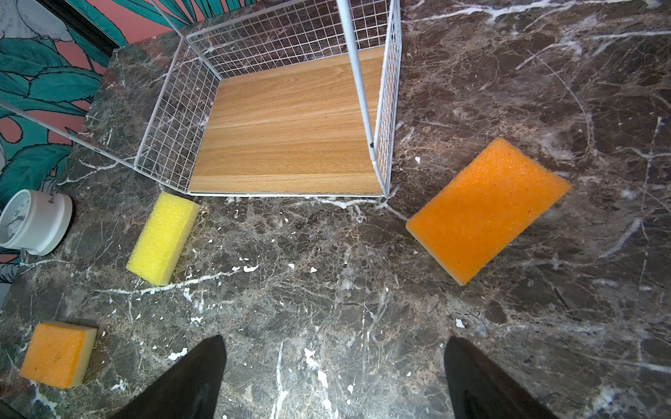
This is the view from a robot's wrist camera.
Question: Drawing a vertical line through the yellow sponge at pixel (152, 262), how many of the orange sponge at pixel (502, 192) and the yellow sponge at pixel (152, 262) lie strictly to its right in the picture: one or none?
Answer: One

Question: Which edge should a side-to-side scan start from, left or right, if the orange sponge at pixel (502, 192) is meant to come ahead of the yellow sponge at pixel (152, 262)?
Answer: Right

